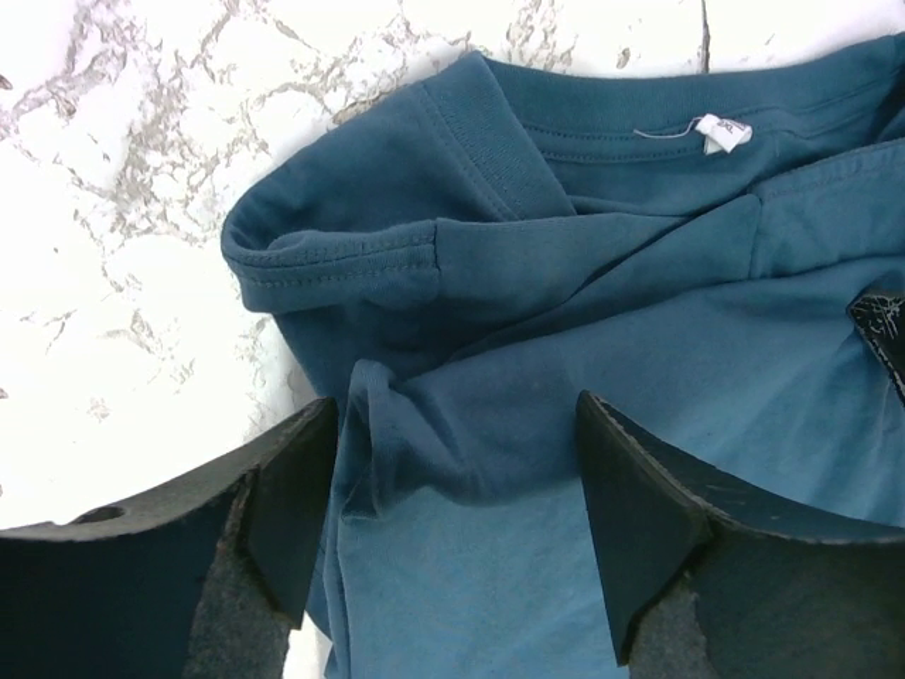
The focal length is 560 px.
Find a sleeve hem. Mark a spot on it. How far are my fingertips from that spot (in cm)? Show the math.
Where the fingertips would meet: at (454, 411), depth ≈ 14.9 cm
Sleeve hem: at (340, 262), depth ≈ 15.2 cm
Ahead = object depth - fingertip depth = 15.2 - 14.9 = 0.3 cm
Right of the fingertips ≈ -3.1 cm
Down from the fingertips ≈ -4.0 cm
Straight-line distance = √(ahead² + right² + down²) = √(0.3² + (-3.1)² + (-4.0)²) = 5.1 cm
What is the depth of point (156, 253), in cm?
17.0
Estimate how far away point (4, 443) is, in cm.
17.2
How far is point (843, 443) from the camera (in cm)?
21.4
